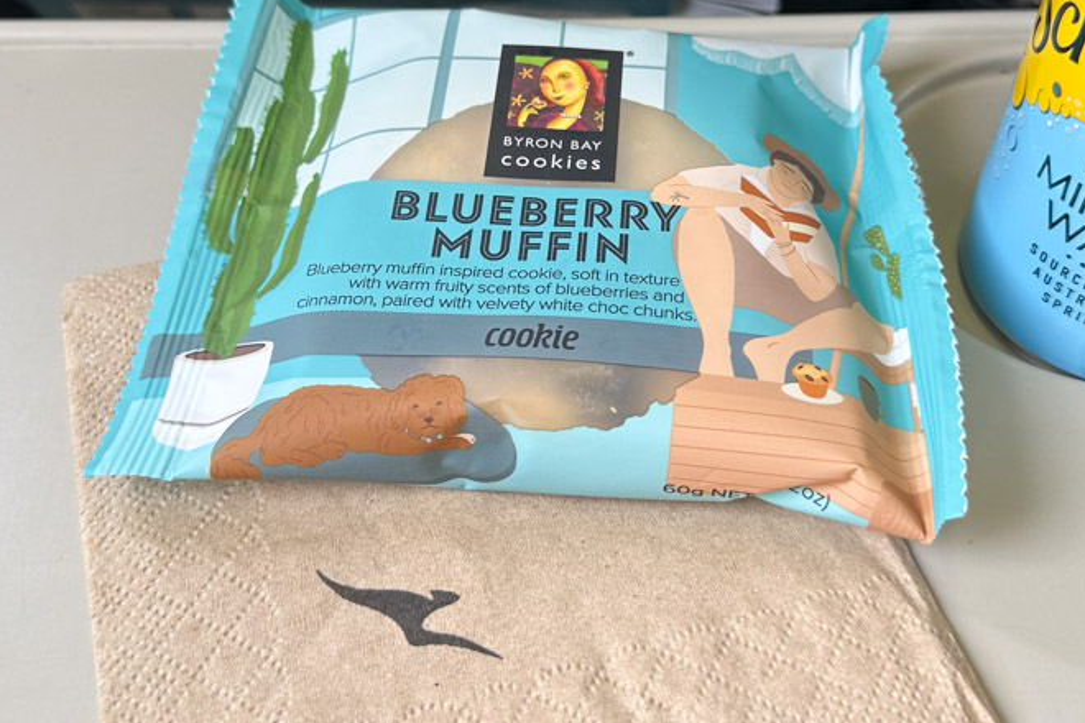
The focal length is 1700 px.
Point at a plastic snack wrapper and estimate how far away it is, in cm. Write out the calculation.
Location: (549, 270)
Edges: (170, 240), (946, 304)
Size in pixels = √((946 - 170)² + (304 - 240)²) = 779 px
Actual size ≈ 12.5 cm
Distance = focal length · actual size / size in pixels = 1700 · 12.5 / 779 = 27.3 cm
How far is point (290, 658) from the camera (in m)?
0.250
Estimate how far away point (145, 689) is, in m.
0.248
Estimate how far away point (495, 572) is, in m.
0.259
